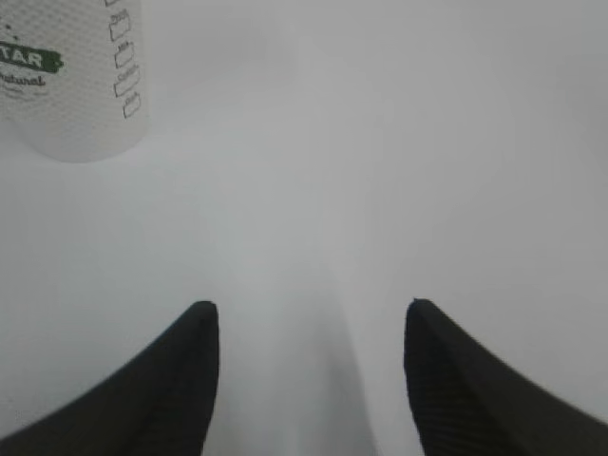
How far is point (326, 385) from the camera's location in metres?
0.158

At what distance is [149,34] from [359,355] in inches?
9.80

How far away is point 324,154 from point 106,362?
0.136 metres

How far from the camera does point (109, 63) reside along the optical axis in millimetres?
196

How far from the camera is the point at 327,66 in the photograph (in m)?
0.292

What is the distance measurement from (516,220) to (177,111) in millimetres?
180

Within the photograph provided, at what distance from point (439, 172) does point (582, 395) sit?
0.112 metres

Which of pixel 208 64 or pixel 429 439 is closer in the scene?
pixel 429 439

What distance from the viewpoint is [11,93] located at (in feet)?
0.641

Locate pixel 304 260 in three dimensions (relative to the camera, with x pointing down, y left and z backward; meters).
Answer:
(0.020, 0.000, -0.193)

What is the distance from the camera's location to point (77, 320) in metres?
0.170

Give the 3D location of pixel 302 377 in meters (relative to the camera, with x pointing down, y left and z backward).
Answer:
(0.056, 0.001, -0.160)

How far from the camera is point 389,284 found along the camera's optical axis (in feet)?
0.612

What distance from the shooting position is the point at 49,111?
201mm

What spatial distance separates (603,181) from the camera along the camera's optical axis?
23.1 cm

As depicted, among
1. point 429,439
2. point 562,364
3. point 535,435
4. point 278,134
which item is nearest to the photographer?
point 535,435

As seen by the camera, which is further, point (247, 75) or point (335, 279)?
point (247, 75)

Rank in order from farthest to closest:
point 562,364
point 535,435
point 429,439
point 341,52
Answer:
1. point 341,52
2. point 562,364
3. point 429,439
4. point 535,435

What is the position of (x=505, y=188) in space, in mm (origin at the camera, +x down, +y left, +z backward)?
(-12, -97, -226)

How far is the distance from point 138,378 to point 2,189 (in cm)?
17.3

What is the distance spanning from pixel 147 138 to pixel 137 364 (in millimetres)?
176

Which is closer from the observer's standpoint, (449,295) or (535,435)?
(535,435)

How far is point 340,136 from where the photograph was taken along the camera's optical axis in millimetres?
247
